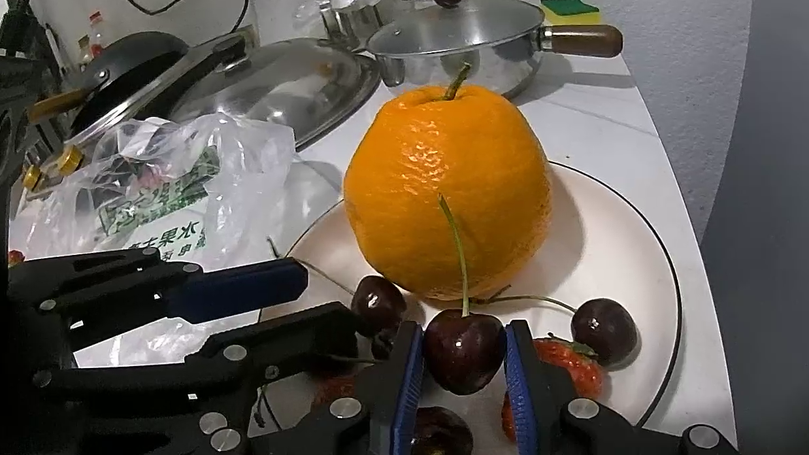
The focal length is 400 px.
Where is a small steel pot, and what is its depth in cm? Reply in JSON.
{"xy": [473, 27], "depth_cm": 35.0}
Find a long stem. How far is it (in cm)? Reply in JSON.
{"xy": [444, 207], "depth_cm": 13.6}
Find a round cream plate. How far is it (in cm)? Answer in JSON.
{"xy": [600, 248], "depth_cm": 19.3}
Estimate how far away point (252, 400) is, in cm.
9.0
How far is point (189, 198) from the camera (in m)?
0.323
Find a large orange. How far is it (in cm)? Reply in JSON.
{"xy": [469, 148], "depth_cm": 14.1}
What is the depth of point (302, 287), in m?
0.156
